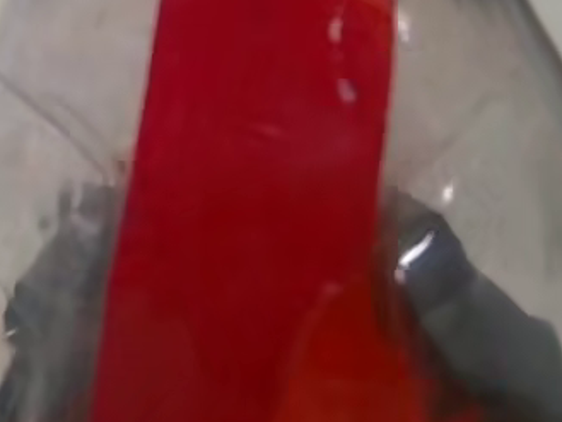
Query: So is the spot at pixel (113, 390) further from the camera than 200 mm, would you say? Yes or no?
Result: No.
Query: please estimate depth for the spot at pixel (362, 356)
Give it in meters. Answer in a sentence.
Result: The range from the camera to the spot at pixel (362, 356) is 0.102 m.
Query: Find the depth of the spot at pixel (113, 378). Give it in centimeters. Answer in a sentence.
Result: The camera sees the spot at pixel (113, 378) at a depth of 9.1 cm.
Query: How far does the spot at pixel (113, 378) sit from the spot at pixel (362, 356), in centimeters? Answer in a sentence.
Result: distance from the spot at pixel (362, 356) to the spot at pixel (113, 378) is roughly 3.6 cm
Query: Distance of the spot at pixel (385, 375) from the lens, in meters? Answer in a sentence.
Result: The depth of the spot at pixel (385, 375) is 0.093 m.
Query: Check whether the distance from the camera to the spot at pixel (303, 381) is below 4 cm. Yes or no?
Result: No.
